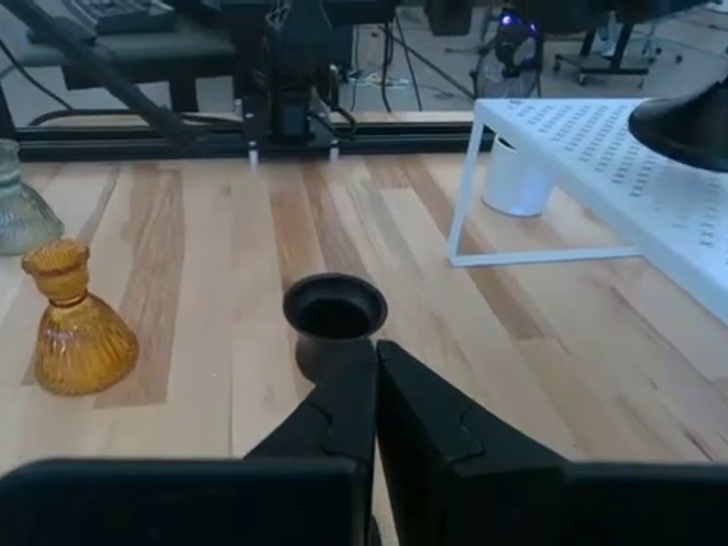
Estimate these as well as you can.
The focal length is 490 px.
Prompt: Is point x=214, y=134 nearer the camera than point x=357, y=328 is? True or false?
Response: false

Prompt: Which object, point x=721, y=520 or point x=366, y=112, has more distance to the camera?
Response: point x=366, y=112

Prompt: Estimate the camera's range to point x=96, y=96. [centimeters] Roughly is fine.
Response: 78 cm

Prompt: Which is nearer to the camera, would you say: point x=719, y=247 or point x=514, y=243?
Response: point x=719, y=247

